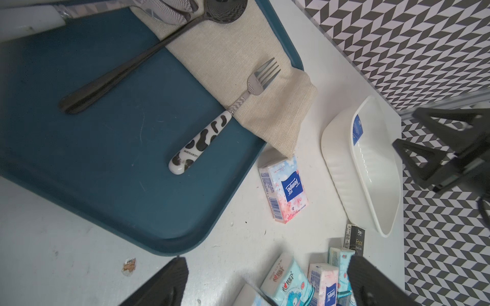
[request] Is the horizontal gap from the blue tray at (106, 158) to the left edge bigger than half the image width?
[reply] no
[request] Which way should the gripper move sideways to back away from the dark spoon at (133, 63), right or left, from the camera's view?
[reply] right
